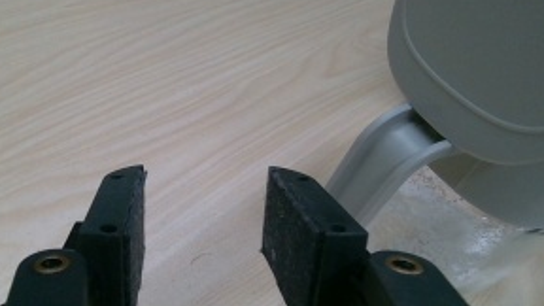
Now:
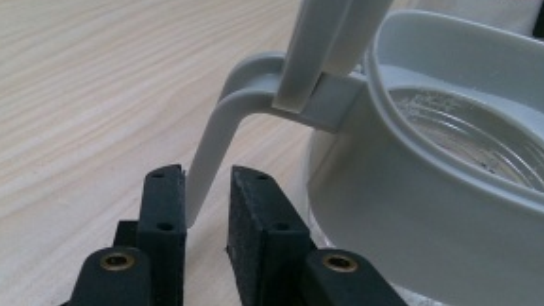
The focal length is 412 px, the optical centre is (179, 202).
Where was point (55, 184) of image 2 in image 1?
[160, 143]
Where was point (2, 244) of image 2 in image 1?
hidden
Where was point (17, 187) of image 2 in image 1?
[132, 144]
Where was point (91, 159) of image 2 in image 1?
[186, 127]
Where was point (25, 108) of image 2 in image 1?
[133, 87]
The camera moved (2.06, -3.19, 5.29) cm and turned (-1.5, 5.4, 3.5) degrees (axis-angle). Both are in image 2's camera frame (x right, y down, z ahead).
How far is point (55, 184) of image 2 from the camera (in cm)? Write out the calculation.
In image 1: (160, 143)
Lens distortion: small
With the camera's turn undone = (160, 143) rotated by (1.5, -5.4, -3.5) degrees = (117, 134)
Parallax in x = 117 - 55 = 62 px
Pixels from centre = 117 - 179 = -62 px
Depth = (focal length · move right - pixels from centre · move ahead) / parallax = (412 · 2.06 - (-62) · 5.29) / 62 = (848.72 - (-327.98)) / 62 = 1176.7 / 62 = 19.0 cm
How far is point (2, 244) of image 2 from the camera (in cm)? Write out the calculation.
In image 1: hidden, so can't triangulate
Depth ≈ 16.8 cm
